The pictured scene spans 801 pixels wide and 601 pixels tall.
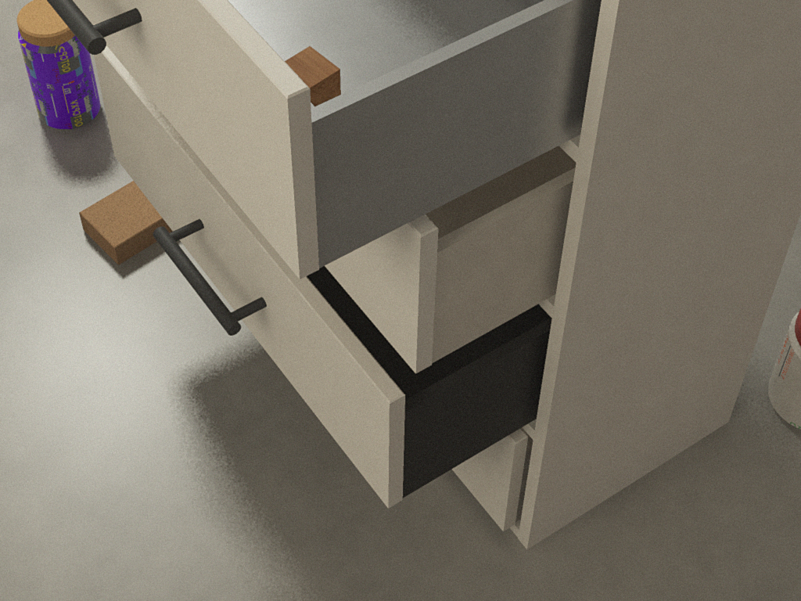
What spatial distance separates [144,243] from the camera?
1.347 meters

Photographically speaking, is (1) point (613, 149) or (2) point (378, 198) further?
(1) point (613, 149)

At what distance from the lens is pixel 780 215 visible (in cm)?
101.2

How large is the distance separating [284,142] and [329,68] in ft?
0.475

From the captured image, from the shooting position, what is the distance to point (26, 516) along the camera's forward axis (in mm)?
1177

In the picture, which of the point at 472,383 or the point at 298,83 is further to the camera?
the point at 472,383

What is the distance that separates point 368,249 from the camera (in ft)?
2.843

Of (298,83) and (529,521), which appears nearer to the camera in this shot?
(298,83)

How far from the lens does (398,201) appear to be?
29.94 inches

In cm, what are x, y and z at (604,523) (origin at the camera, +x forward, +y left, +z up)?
(117.9, -16.6, -18.2)

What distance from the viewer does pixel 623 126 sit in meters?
0.804

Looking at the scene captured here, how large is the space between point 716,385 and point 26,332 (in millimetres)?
603

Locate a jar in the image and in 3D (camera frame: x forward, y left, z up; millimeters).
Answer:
(57,68), at (1378, 327, 221)

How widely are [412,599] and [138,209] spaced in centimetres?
46.1

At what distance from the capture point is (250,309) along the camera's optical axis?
1.023 m

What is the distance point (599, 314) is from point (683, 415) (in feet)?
0.832

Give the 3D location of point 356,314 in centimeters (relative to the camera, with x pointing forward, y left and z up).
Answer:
(110.6, 3.4, -1.0)

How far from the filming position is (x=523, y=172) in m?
0.999
